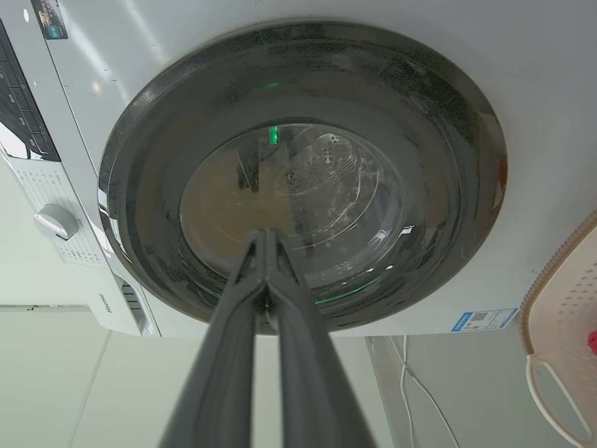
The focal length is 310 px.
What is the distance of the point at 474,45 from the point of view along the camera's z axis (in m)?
0.32

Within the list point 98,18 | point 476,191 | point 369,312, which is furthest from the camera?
point 369,312

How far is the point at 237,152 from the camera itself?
361 millimetres

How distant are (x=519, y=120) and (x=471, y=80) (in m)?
0.10

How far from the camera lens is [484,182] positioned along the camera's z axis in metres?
0.37

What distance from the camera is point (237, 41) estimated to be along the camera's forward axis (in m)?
0.27

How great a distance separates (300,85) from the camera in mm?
279

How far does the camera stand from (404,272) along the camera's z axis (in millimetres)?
483

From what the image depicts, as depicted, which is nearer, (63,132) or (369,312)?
(63,132)

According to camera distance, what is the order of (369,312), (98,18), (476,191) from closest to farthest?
(98,18), (476,191), (369,312)

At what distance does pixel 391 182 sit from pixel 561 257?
0.23 m

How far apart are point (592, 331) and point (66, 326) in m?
1.82

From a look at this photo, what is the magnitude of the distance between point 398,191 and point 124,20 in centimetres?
35.2

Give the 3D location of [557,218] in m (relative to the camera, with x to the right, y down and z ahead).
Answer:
(0.382, -0.008, 0.487)

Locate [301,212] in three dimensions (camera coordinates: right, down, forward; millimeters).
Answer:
(3, -17, 462)

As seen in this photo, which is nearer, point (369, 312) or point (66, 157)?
point (66, 157)

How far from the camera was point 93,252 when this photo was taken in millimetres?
433

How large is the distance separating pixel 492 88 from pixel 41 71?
0.49 meters

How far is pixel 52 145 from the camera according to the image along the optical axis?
341 millimetres

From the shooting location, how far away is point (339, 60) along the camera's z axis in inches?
10.43

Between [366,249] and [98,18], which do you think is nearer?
[98,18]

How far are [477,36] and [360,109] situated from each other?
0.453 ft

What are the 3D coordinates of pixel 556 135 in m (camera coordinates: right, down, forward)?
(0.314, -0.108, 0.399)
